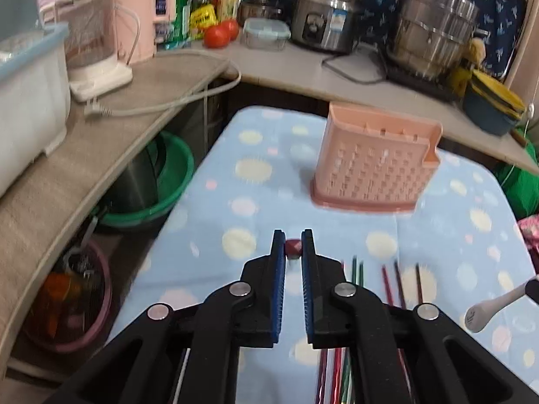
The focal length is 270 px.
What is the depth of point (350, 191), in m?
0.390
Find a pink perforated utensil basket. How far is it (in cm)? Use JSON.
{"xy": [378, 158], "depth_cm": 34.7}
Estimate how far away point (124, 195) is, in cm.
52.7
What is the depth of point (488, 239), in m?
0.399
